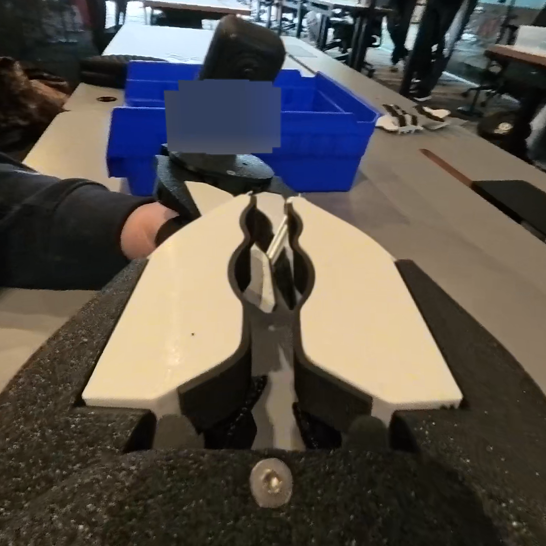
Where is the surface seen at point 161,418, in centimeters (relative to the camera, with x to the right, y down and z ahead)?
(-1.8, 2.3, 6.4)

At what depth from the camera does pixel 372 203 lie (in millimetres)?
448

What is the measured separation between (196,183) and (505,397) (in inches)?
7.25

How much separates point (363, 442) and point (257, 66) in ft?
0.716

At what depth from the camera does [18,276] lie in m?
0.280

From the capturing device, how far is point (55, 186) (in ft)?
0.908

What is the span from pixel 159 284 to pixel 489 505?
0.070 metres

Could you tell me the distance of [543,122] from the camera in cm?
218.1

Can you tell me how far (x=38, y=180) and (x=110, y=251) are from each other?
0.087 m

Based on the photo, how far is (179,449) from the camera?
5.9 cm

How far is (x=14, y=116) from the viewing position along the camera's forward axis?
0.996 meters

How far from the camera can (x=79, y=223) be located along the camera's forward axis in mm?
269

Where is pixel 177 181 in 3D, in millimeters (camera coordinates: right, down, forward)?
(-56, -55, 207)

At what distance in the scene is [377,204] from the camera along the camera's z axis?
446 millimetres

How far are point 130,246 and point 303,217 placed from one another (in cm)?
19.4

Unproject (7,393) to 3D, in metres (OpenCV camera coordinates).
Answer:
(-0.046, 0.020, 0.066)

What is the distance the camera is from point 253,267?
16.9 cm
